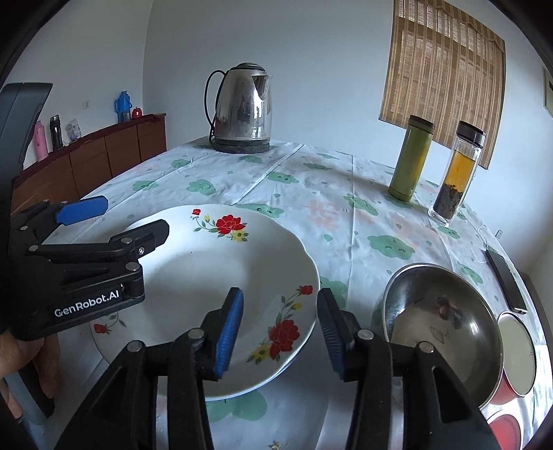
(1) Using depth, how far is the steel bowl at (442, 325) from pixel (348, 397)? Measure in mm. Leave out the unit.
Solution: 93
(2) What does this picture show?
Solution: It shows black gripper parts in front of a cloth-covered table set with a flower-decorated white dish, a metal kettle, a metal bowl and other containers.
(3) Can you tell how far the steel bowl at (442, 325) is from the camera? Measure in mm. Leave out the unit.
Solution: 121
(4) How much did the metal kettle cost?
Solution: The photo can't tell us the kettle's price.
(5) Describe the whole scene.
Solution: A table covered with a pale, leaf-patterned cloth holds a large white dish with red flowers, a shiny metal kettle, a metal bowl, two tall containers and some cups. Black gripper parts reach in from the left and the bottom, and a hand is partly visible at the left edge. Behind the table are pale walls, a window covered by a woven blind, and a brown wooden cabinet with bottles on it.
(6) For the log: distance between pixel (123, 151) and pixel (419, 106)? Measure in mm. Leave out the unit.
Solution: 2618
